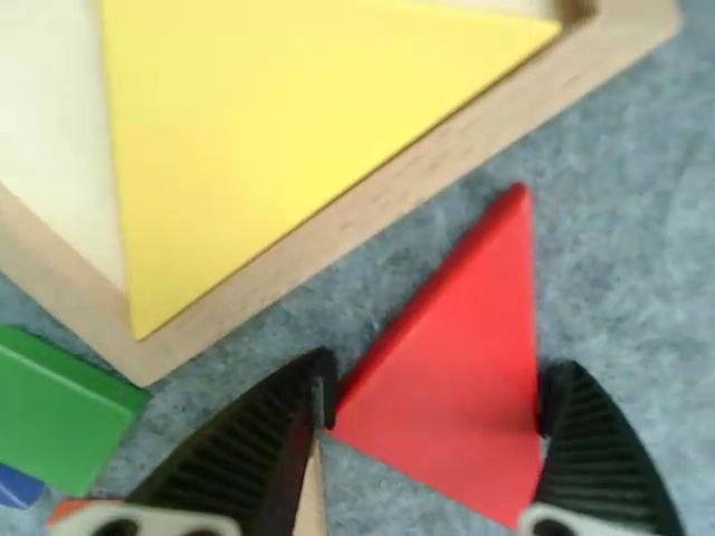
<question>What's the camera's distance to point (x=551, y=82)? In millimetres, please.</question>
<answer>78</answer>
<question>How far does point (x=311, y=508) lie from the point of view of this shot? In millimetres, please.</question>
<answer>127</answer>
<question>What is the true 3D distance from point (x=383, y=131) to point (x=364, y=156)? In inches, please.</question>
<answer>0.2</answer>
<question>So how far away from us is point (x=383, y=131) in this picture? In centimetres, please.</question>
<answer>8.2</answer>
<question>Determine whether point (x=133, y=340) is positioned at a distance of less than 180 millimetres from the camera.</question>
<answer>yes</answer>
